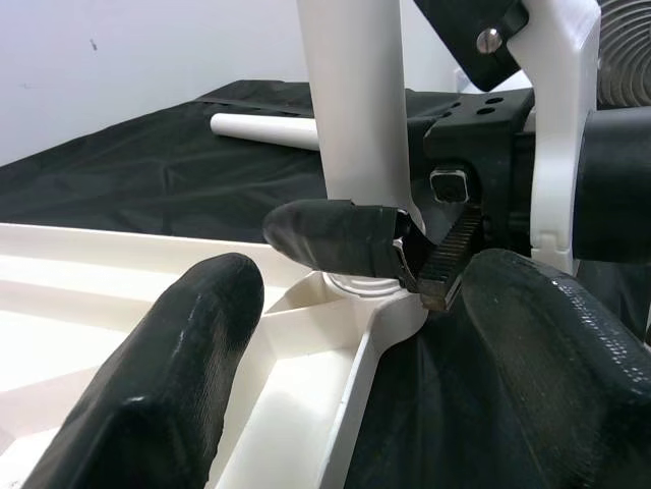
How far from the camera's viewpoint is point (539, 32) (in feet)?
0.318

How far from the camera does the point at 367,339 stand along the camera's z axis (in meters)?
0.162

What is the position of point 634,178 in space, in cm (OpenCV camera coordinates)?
(7.8, -1.6, 10.5)

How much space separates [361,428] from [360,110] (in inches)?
4.80

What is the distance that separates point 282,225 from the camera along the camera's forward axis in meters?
0.152

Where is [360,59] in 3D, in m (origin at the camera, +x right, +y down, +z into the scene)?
(0.011, -0.062, 0.141)

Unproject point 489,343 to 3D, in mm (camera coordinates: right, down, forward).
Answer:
(35, 23, 90)

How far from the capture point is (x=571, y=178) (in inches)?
4.22

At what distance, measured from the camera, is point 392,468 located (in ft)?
0.489

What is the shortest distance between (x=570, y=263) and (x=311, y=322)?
104 mm

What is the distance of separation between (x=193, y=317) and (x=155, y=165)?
1.338ft

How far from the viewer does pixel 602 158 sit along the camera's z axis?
0.355ft

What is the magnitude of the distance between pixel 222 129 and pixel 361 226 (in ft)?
1.151

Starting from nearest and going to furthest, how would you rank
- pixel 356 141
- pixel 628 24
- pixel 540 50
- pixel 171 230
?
pixel 540 50
pixel 356 141
pixel 171 230
pixel 628 24

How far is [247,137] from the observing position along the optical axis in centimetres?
41.8

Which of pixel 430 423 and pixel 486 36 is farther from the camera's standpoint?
pixel 430 423

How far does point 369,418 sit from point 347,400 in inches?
1.19

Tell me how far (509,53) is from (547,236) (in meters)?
0.050

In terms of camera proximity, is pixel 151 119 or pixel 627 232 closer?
pixel 627 232

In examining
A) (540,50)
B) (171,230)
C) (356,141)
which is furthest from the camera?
(171,230)

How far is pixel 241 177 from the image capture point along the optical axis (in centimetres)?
36.5

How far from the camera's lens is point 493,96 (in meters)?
0.141

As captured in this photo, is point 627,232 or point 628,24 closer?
point 627,232
